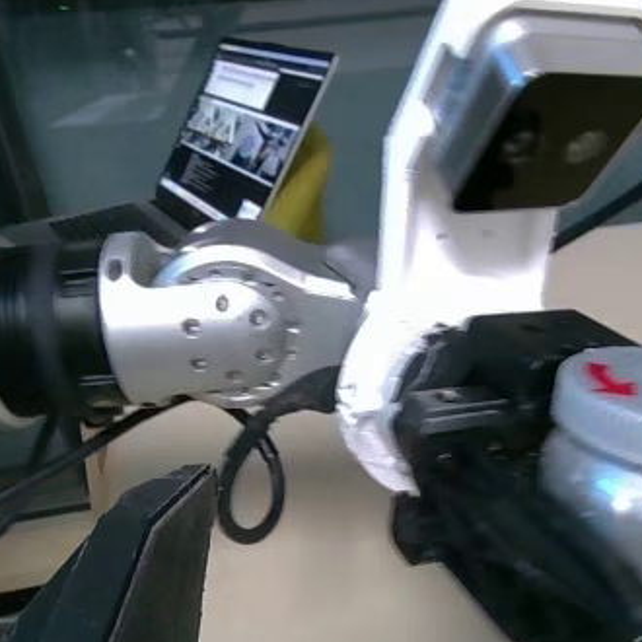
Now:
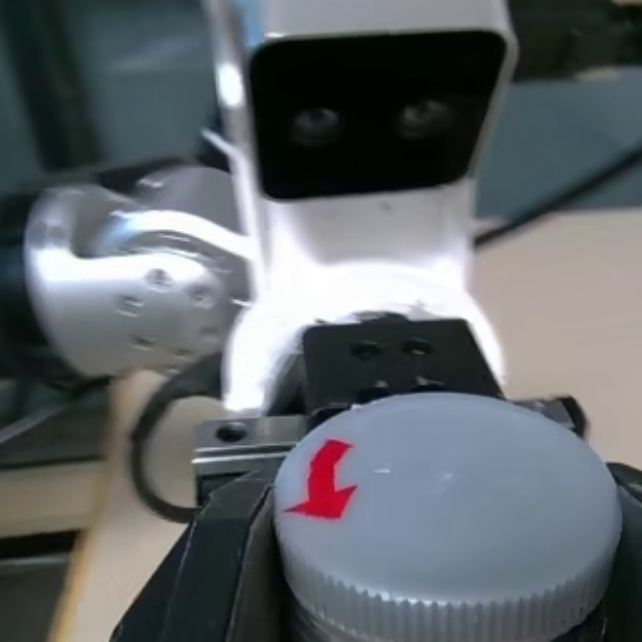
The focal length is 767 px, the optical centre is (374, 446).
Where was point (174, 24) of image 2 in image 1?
[113, 82]
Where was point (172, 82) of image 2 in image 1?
[119, 133]
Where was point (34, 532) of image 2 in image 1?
out of view
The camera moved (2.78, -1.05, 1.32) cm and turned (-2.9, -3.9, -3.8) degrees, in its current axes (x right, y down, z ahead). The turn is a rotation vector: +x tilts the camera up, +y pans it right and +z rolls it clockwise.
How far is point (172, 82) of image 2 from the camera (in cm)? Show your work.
Same point in image 1: (119, 133)
Lens distortion: small
Without the rotation = (119, 133) rotated by (2.9, 3.9, 3.8) degrees = (193, 79)
Shift in x = 193 − 172 = 21 px
Pixels from centre = 193 − 374 = -181 px
Depth = (focal length × move right − pixels from centre × move ahead) / shift = (767 × 2.78 − (-181) × 1.32) / 21 = (2132.26 − (-238.92)) / 21 = 2371.18 / 21 = 112.9 cm
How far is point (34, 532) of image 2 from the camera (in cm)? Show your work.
Same point in image 1: out of view, so can't triangulate
Estimated depth ≈ 119.9 cm
